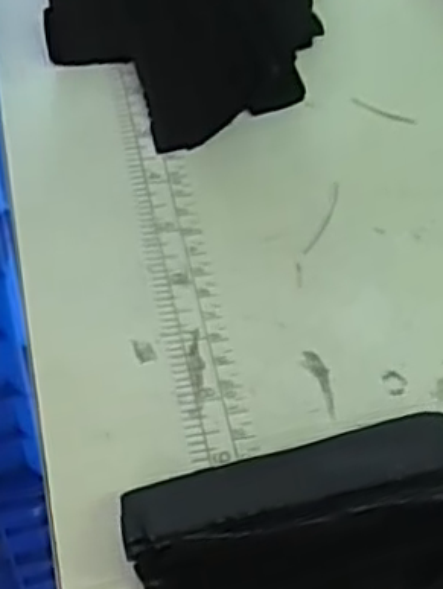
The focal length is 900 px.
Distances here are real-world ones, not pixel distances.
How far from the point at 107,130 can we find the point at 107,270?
0.252 ft

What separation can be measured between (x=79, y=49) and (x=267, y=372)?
0.567 feet

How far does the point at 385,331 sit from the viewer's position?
33.1cm

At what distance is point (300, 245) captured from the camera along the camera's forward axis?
35.2 centimetres

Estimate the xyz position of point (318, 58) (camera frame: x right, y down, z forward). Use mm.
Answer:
(44, -104, 414)

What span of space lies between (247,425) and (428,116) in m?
0.18

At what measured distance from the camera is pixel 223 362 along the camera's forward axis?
31.8 centimetres

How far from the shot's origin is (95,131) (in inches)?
15.48

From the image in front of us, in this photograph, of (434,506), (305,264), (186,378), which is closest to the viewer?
(434,506)

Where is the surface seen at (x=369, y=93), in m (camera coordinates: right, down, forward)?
(0.066, -0.088, 0.408)

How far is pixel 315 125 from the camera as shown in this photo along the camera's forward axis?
39.1 centimetres

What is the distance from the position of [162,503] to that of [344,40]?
9.76 inches

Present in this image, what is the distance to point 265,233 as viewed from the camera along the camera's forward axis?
13.84 inches

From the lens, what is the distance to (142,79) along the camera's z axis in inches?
15.75

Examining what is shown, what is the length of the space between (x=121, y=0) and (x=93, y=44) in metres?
0.03

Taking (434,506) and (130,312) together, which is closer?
(434,506)

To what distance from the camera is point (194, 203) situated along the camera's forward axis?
0.36 meters

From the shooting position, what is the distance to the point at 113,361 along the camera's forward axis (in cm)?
31.6

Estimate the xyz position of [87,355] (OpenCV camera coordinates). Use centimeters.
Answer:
(-4.6, 2.2, 31.7)

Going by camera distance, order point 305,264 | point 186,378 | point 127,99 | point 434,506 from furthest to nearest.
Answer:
point 127,99 > point 305,264 > point 186,378 > point 434,506

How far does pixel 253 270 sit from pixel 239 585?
130 millimetres

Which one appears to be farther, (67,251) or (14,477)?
(14,477)

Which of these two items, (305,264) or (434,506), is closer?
(434,506)
